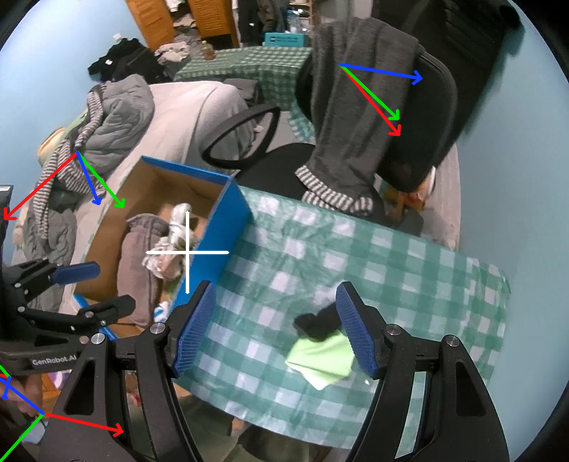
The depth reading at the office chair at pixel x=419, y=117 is 358 mm.
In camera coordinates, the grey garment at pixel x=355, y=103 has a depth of 461 mm.
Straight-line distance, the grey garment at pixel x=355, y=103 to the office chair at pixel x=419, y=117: 170 mm.
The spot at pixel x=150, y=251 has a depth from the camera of 330 mm.
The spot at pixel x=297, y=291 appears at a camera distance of 335 mm.
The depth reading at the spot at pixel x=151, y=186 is 407 mm.
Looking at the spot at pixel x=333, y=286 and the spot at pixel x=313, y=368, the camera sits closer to the spot at pixel x=313, y=368.
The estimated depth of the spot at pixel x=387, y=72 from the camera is 346 mm.
